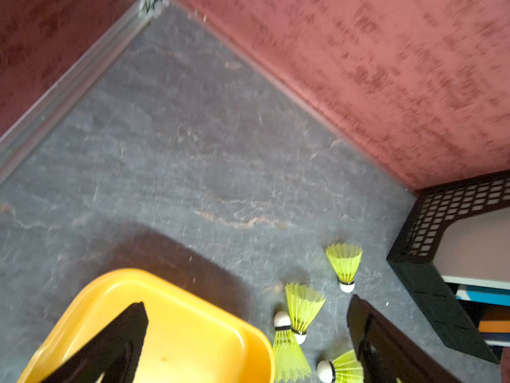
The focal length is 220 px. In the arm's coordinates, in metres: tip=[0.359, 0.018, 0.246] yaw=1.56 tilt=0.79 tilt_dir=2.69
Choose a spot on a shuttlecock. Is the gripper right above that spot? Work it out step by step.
Shuttlecock: pixel (343, 254)
Going straight down, the gripper lands at: (182, 264)
Offset right in the image ≈ 0.280 m
Offset up in the image ≈ 0.009 m
Image right, in the arm's axes = (cos(yaw), sin(yaw)) = (cos(1.56), sin(1.56)) = (0.011, 1.000)
Image up, in the arm's axes = (-sin(yaw), cos(yaw)) = (-1.000, 0.011)
Move = offset right × image right + offset up × image up = 0.280 × (0.011, 1.000) + 0.009 × (-1.000, 0.011) = (-0.006, 0.280) m
New position = tip + move = (0.359, 0.018) + (-0.006, 0.280) = (0.353, 0.298) m
Distance to move = √((-0.006)² + 0.280²) = 0.280 m
Lined up (within 0.02 m)? 0.280 ≥ 0.02, so no
